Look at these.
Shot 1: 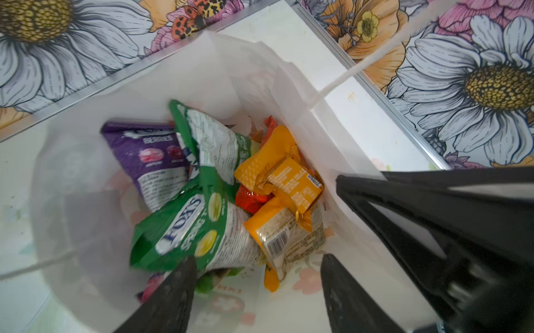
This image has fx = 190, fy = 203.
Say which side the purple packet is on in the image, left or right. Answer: Left
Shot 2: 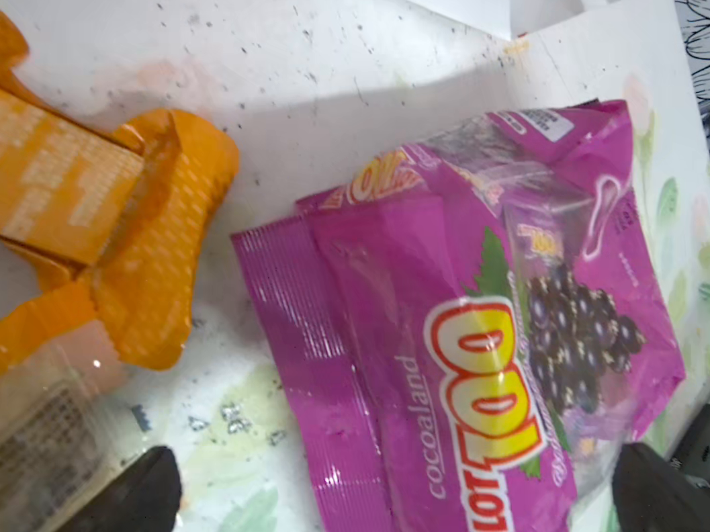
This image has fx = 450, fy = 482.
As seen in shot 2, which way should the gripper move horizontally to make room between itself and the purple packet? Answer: Left
